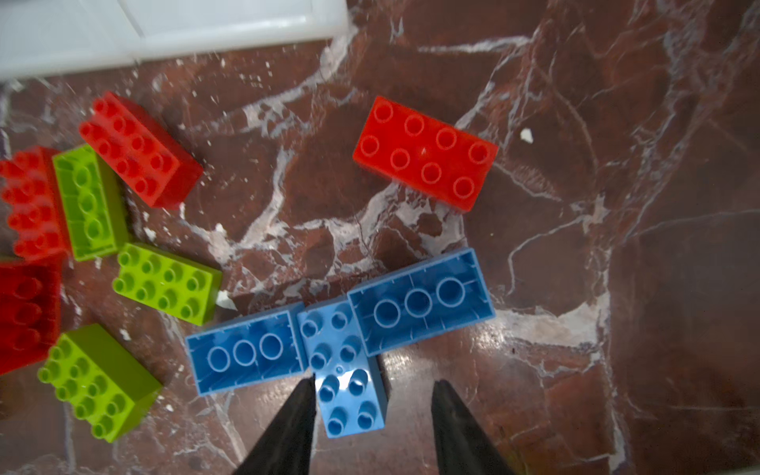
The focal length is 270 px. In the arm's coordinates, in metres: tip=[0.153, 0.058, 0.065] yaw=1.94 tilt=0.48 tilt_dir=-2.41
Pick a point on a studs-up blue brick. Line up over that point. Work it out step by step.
Studs-up blue brick: at (345, 367)
Going straight down, the gripper lands at: (381, 346)
Offset right in the image ≈ -0.020 m
Offset up in the image ≈ -0.012 m
Image right, in the arm's axes = (cos(yaw), sin(yaw)) = (cos(1.94), sin(1.94)) = (-0.361, 0.933)
Image up, in the arm's axes = (-sin(yaw), cos(yaw)) = (-0.933, -0.361)
Move = offset right × image right + offset up × image up = -0.020 × (-0.361, 0.933) + (-0.012) × (-0.933, -0.361) = (0.018, -0.014) m
Goal = tip + move = (0.153, 0.058) + (0.018, -0.014) = (0.171, 0.044) m
Length of the move = √(0.018² + (-0.014)²) = 0.023 m
Lined up before the move (within 0.02 m)? 0.023 ≥ 0.02, so no
